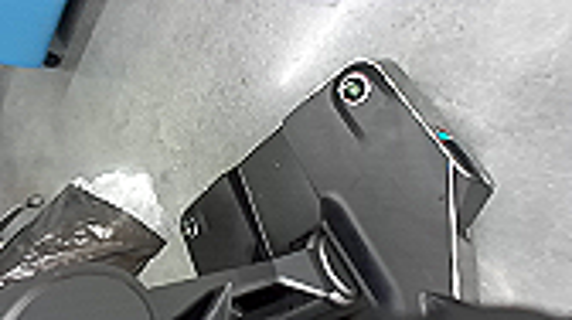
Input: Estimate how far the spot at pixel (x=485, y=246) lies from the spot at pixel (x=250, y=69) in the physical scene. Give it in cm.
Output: ~82 centimeters.
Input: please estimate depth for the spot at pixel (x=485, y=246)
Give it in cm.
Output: ~69 centimeters.
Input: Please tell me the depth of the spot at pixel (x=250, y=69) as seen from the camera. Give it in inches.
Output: ~40 inches.
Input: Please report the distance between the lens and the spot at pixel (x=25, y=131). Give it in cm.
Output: ~205 centimeters.
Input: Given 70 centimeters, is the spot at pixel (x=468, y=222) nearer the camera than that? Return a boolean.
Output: True
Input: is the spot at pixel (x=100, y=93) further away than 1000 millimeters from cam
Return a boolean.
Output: True
